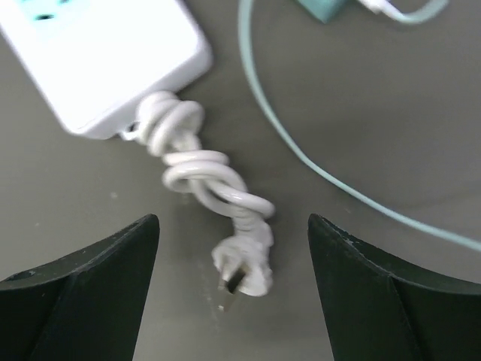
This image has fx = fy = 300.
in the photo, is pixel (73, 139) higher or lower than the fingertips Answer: Higher
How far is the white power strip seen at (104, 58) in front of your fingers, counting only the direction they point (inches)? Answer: Approximately 2.0 inches
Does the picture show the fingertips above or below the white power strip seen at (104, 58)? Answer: Below
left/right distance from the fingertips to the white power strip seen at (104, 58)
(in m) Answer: Left: 0.060 metres
